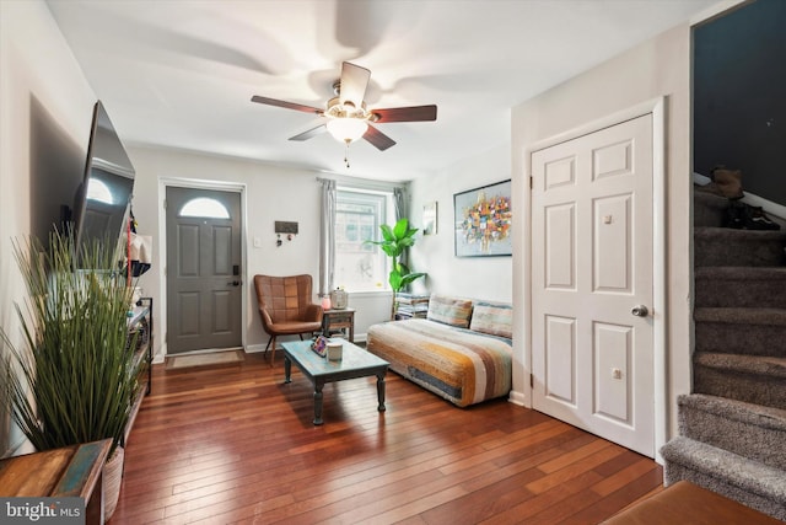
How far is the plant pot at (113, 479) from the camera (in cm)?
162.8
